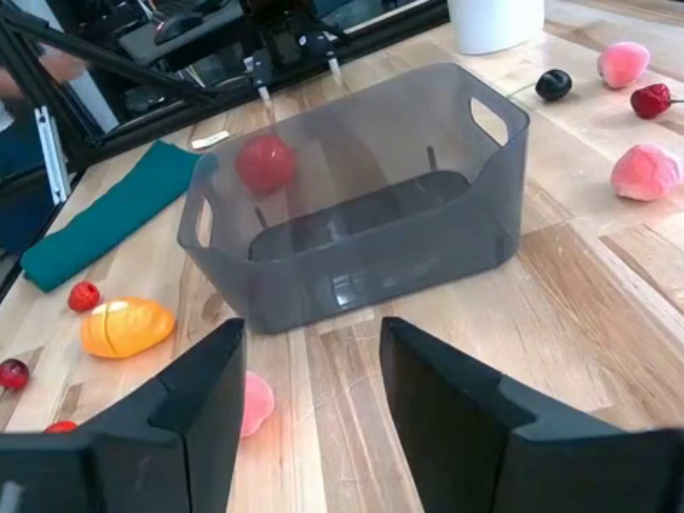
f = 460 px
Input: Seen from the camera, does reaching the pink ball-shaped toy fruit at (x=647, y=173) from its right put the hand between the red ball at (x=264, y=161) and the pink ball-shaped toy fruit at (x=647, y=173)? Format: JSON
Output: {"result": "no"}
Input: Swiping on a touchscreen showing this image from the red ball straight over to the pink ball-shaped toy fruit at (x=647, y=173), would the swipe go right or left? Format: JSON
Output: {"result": "right"}
